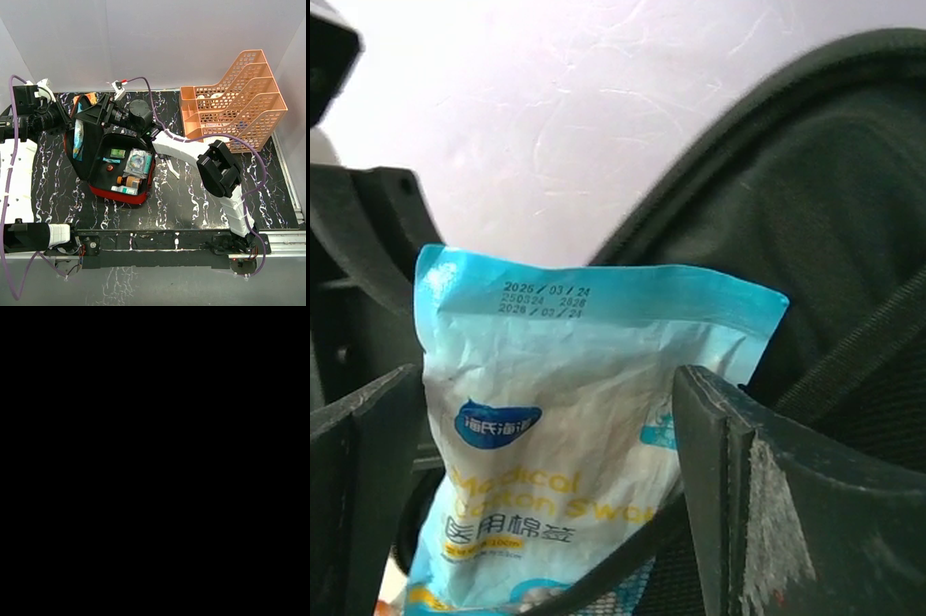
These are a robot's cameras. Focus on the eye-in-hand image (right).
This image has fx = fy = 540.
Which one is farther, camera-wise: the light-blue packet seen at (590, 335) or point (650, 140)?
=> Point (650, 140)
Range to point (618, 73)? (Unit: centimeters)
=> 43.9 cm
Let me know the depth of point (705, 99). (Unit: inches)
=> 17.8 in
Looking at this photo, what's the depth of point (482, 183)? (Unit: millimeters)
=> 480 mm
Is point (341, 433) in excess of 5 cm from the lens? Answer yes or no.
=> Yes
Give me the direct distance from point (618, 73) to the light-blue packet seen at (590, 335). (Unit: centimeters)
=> 36.4 cm
